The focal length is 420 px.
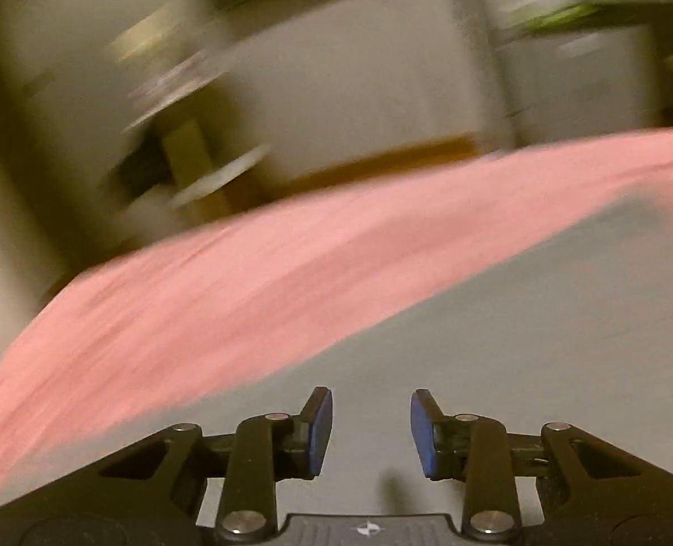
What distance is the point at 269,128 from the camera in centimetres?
189.7

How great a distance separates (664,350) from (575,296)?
7.5cm

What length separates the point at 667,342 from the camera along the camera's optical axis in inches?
7.47

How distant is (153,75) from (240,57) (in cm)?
41.9

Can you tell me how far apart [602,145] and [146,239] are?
1993 millimetres

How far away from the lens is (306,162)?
196.9 centimetres

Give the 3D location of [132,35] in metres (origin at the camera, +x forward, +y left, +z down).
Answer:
(1.448, 0.901, -1.034)

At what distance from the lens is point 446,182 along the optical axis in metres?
0.435

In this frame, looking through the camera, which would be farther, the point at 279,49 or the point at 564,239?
the point at 279,49

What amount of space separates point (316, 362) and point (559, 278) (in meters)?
0.187

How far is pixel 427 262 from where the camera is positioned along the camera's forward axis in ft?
1.112

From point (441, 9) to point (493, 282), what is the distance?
62.79 inches

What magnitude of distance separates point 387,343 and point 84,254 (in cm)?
280.4

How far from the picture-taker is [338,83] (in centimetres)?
171.3

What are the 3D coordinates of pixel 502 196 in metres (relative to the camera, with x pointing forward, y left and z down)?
(0.375, -0.158, -0.075)

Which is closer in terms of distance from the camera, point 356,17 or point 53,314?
point 53,314

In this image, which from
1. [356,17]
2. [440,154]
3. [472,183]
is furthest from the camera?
[440,154]

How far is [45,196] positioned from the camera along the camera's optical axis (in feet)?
7.446

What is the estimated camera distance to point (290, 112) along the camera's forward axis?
6.022ft

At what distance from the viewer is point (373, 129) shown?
180.9cm

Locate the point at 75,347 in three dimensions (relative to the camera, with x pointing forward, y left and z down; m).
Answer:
(0.515, 0.381, 0.101)

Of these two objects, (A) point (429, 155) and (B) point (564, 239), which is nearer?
(B) point (564, 239)

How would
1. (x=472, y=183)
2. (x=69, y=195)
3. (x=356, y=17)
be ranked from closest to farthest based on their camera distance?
1. (x=472, y=183)
2. (x=356, y=17)
3. (x=69, y=195)
